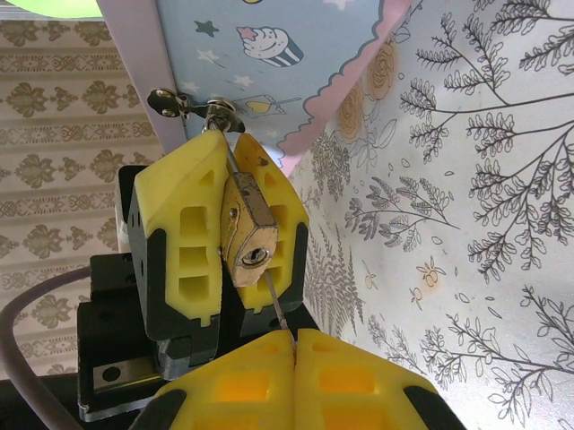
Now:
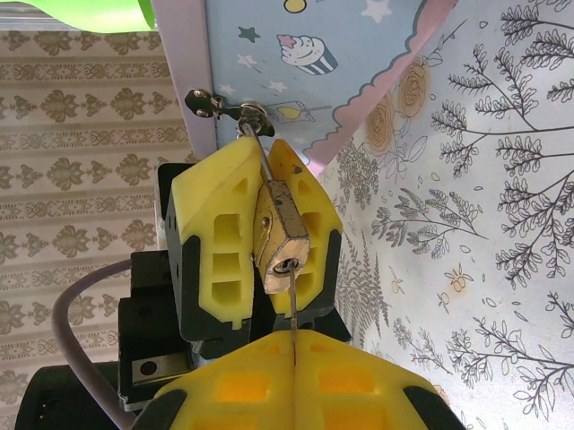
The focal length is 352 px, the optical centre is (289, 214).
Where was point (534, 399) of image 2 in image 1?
[510, 403]
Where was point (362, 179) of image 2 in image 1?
[335, 169]
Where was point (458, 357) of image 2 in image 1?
[432, 357]
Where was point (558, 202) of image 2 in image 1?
[532, 185]
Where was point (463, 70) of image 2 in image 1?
[431, 43]
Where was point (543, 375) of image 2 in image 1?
[518, 377]
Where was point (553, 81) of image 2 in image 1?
[526, 47]
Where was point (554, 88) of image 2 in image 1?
[527, 55]
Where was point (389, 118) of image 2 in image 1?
[359, 103]
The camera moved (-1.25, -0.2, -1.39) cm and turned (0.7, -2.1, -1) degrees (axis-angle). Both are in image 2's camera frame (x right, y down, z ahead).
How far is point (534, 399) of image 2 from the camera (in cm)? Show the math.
Match in image 1: (510, 403)
Lens distortion: small
Corrected for the turn = (510, 403) rotated by (-0.7, 2.1, 1) degrees = (527, 417)
Parallax in y = 417 - 399 = 18 px
Pixels from centre = 417 - 214 = 203 px
Depth = (focal length * move down - pixels from centre * move ahead) / parallax = (352 * (-0.2) - 203 * (-1.39)) / 18 = (-70.4 - (-282.17)) / 18 = 211.77 / 18 = 11.8 cm
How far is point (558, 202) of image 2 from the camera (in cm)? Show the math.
Match in image 1: (532, 185)
Lens distortion: small
Corrected for the turn = (532, 185) rotated by (-0.7, 2.1, 1) degrees = (552, 193)
Parallax in y = 193 - 202 = -9 px, too small to triangulate
Estimated depth ≈ 10.4 cm
